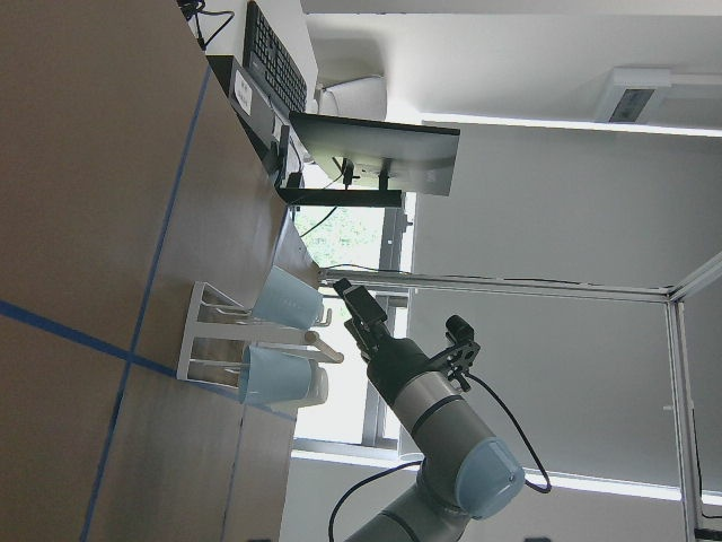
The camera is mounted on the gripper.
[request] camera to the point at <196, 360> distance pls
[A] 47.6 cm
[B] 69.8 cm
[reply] [B]
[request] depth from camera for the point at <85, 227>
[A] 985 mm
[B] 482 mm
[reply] [B]
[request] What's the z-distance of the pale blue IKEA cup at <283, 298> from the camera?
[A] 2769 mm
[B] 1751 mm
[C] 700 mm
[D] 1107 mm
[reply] [C]
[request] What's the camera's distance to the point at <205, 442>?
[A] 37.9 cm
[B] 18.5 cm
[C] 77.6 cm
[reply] [C]
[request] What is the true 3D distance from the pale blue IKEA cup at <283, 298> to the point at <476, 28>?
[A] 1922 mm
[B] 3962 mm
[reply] [A]
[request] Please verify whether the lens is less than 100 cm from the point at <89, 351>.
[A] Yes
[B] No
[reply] [A]
